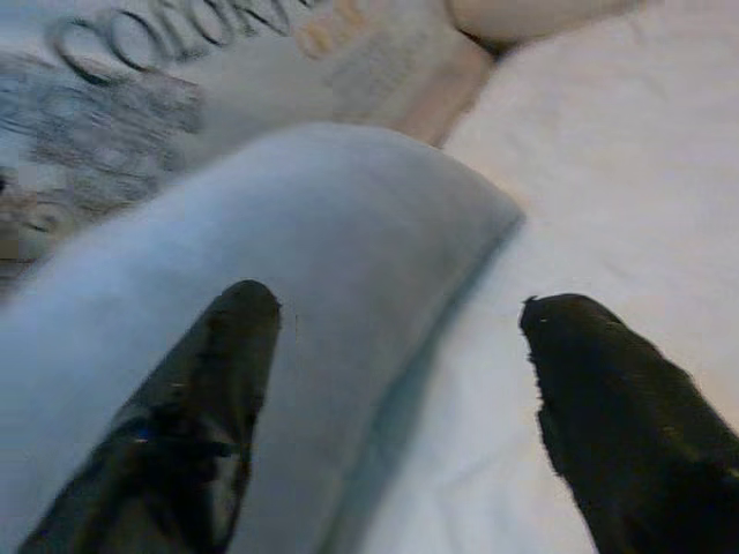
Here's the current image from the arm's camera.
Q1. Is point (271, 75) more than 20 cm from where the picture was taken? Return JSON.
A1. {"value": true}

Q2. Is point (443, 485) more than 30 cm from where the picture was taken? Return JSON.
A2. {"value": false}

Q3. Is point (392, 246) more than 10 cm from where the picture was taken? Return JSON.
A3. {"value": true}

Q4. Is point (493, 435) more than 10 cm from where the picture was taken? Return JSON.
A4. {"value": true}

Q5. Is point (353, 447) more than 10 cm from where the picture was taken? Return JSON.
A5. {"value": true}

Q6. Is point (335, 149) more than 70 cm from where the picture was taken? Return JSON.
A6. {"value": false}

